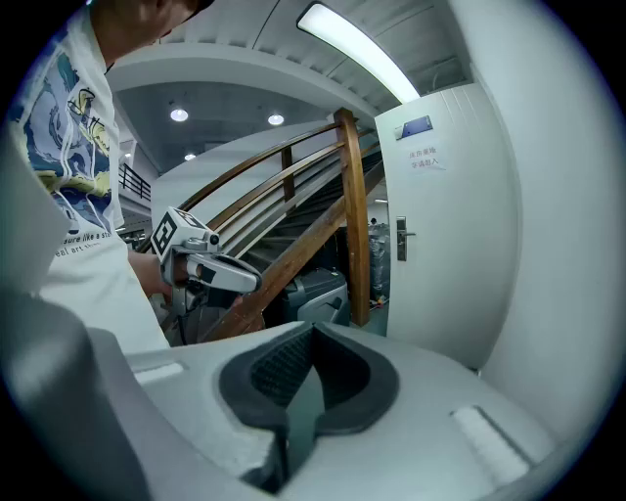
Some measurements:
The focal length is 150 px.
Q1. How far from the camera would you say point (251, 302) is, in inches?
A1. Around 38.1 in.

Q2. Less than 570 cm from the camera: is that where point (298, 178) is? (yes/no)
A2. Yes.

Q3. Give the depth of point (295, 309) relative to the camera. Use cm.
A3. Around 101.1 cm.

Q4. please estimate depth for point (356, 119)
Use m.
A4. Around 1.339 m.

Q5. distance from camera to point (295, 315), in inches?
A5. Around 39.9 in.

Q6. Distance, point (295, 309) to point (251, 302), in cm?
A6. Around 31.8 cm.

